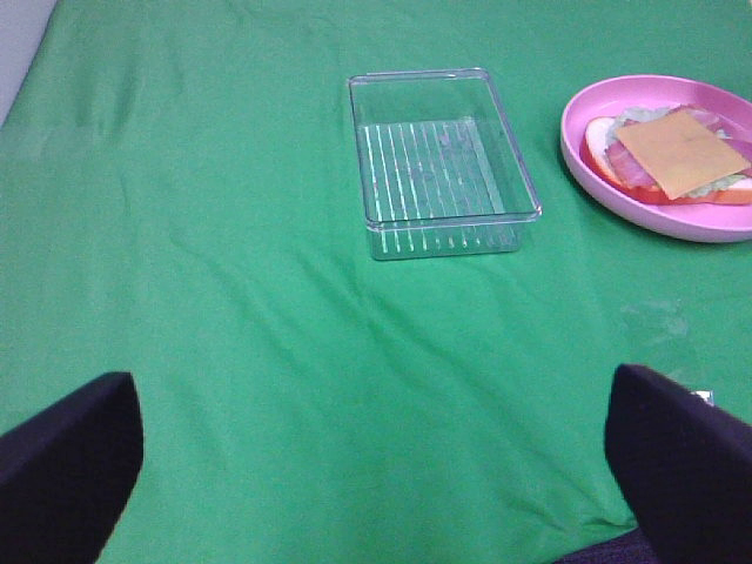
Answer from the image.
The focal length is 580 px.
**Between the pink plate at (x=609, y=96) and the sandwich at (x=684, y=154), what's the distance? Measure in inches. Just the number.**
4.2

